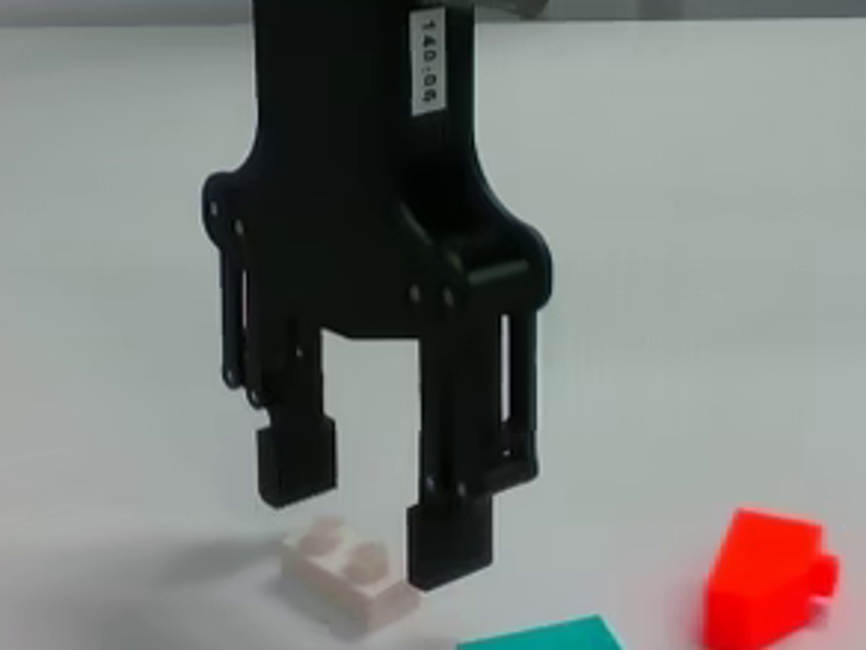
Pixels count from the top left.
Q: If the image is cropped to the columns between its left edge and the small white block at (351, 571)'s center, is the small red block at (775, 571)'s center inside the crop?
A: no
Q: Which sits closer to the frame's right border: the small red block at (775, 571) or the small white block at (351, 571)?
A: the small red block
